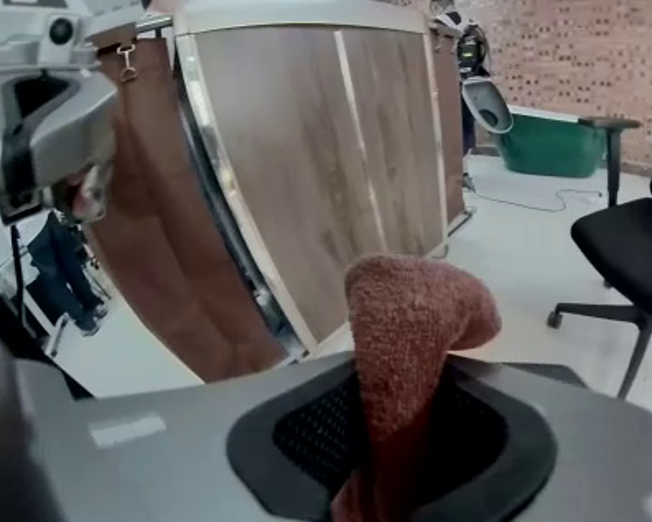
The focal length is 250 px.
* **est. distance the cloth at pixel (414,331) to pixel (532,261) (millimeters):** 1294
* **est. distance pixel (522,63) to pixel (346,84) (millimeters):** 2555
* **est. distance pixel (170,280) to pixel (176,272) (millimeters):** 23
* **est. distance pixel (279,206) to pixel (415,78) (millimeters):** 594
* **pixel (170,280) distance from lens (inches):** 21.4
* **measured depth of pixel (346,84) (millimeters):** 541
